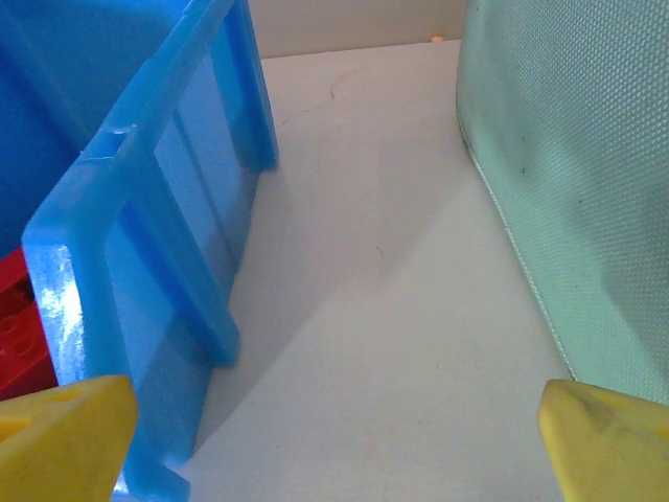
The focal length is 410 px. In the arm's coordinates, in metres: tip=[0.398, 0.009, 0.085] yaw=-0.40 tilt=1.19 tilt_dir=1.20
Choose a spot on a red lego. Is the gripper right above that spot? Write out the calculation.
Red lego: pixel (26, 368)
Where the gripper would land: (354, 475)
Offset right in the image ≈ -0.131 m
Offset up in the image ≈ 0.036 m
Image right, in the arm's axes = (cos(yaw), sin(yaw)) = (cos(-0.40), sin(-0.40)) = (0.921, -0.389)
Image up, in the arm's axes = (-sin(yaw), cos(yaw)) = (0.389, 0.921)
Move = offset right × image right + offset up × image up = -0.131 × (0.921, -0.389) + 0.036 × (0.389, 0.921) = (-0.107, 0.084) m
Target = tip + move = (0.398, 0.009) + (-0.107, 0.084) = (0.291, 0.093) m
Distance to move = √((-0.107)² + 0.084²) = 0.136 m
Lined up (within 0.02 m)? 0.136 ≥ 0.02, so no
